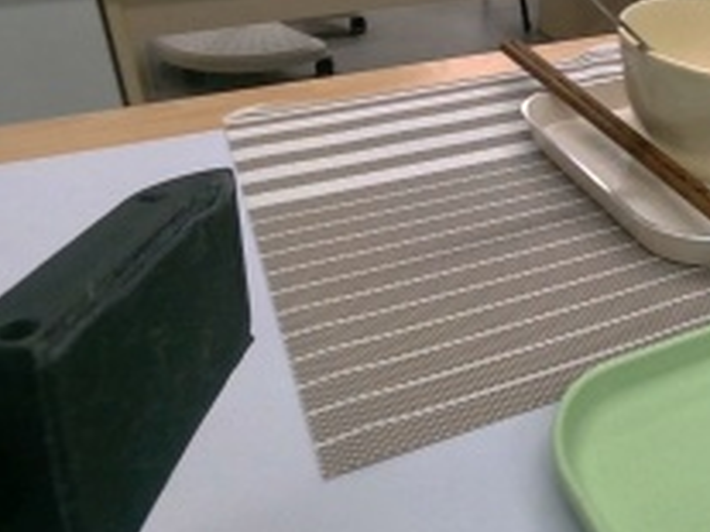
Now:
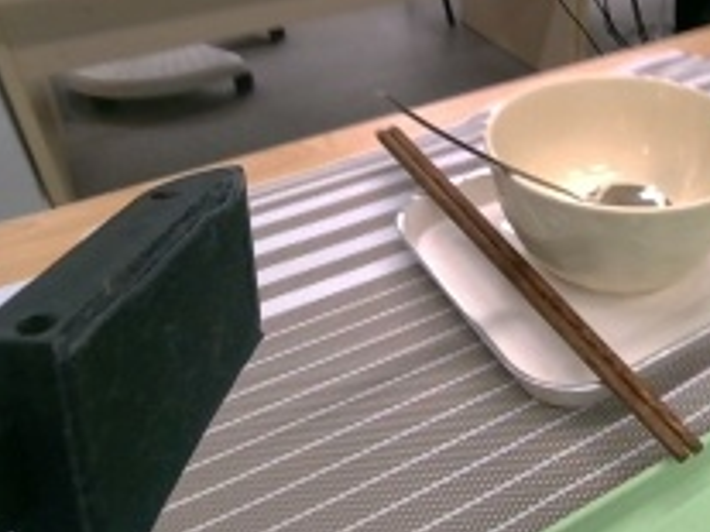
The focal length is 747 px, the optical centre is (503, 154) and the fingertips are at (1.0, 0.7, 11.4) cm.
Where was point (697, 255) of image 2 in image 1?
out of view
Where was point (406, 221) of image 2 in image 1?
[531, 110]
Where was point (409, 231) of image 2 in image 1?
[535, 119]
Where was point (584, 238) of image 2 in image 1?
out of view
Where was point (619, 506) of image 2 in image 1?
out of view
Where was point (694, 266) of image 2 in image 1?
out of view
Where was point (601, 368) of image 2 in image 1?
out of view
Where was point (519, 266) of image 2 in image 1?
[643, 145]
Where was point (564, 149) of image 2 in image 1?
[688, 49]
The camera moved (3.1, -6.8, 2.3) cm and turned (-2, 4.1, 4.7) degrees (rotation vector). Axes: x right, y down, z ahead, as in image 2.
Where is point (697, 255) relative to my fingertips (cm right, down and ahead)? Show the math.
In image 1: out of view, so can't triangulate
Depth by eye ≈ 30.9 cm
Right of the camera = (x − centre x) × depth ÷ focal length = (697 − 503) × 30.9 ÷ 747 = 8.0 cm
Down from the camera = (y − centre y) × depth ÷ focal length = (255 − 154) × 30.9 ÷ 747 = 4.2 cm
From the fingertips = (right, down, depth) − fingertips = (8.0, 4.2, 30.9) − (1.0, 0.7, 11.4) = (7.0, 3.5, 19.5) cm
Between the fingers? no
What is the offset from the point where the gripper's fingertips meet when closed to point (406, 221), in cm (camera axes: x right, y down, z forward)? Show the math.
In image 1: (531, 110)
Lens distortion: small
With the camera's turn undone = (531, 110) rotated by (2, -4.1, -4.7) degrees = (473, 84)
Disparity in y = 84 − 221 = -137 px
Pixels from centre = 84 − 154 = -70 px
Depth = (focal length × move down − pixels from centre × move ahead) ÷ disparity = (747 × (-6.8) − (-70) × 2.3) ÷ (-137) = (-5079.6 − (-161)) ÷ (-137) = -4918.6 ÷ (-137) = 35.9 cm
Right of the camera = (x − centre x) × depth ÷ focal length = (406 − 503) × 35.9 ÷ 747 = -4.7 cm
Down from the camera = (y − centre y) × depth ÷ focal length = (221 − 154) × 35.9 ÷ 747 = 3.2 cm
From the fingertips = (right, down, depth) − fingertips = (-4.7, 3.2, 35.9) − (1.0, 0.7, 11.4) = (-5.7, 2.5, 24.5) cm
Between the fingers? no
